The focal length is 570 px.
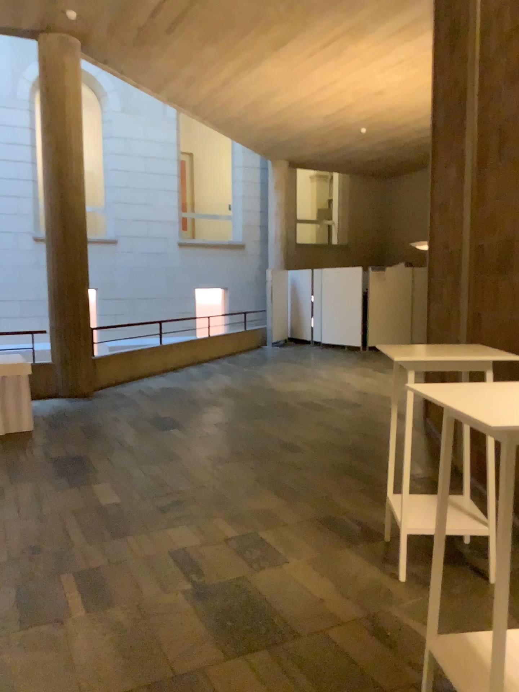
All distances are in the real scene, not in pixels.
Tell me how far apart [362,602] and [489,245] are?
2728 mm

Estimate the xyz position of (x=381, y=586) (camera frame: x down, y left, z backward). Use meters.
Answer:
(1.23, -0.61, -2.85)

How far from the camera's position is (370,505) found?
153 inches

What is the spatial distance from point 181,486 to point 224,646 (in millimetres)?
1914

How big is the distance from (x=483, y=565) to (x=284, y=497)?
1.44 meters

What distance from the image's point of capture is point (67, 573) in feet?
9.90

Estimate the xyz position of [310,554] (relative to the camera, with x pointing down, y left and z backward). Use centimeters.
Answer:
(120, -29, -319)

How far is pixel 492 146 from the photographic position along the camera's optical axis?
4.05 metres

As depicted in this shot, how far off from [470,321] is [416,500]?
2.15 m

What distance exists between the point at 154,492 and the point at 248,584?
4.79ft

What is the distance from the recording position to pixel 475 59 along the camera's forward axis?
3854mm

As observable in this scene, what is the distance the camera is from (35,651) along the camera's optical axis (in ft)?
7.81

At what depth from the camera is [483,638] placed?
191 cm

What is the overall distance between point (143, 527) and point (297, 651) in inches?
58.4

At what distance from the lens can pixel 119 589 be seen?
285cm

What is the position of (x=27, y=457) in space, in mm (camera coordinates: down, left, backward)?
(1031, 2013, -4992)

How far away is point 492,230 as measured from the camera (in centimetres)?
418

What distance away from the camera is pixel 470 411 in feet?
5.21
